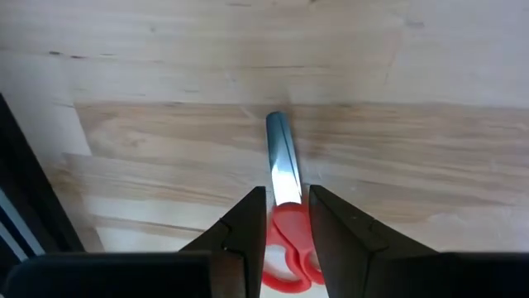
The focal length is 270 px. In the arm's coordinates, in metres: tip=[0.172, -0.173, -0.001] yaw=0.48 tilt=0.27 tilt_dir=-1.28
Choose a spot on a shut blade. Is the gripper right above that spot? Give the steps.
Shut blade: pixel (279, 157)
Going straight down, the gripper lands at: (290, 186)
Error right in the image ≈ -0.005 m
Error up in the image ≈ 0.014 m
Image right, in the arm's axes = (cos(yaw), sin(yaw)) = (cos(0.48), sin(0.48)) = (0.887, 0.462)
Image up, in the arm's axes = (-sin(yaw), cos(yaw)) = (-0.462, 0.887)
Move = error right × image right + error up × image up = -0.005 × (0.887, 0.462) + 0.014 × (-0.462, 0.887) = (-0.011, 0.010) m
Goal = tip + move = (0.172, -0.173) + (-0.011, 0.010) = (0.161, -0.163) m
Distance to move = √((-0.011)² + 0.010²) = 0.015 m
Lined up (within 0.02 m)? 0.015 < 0.02, so yes
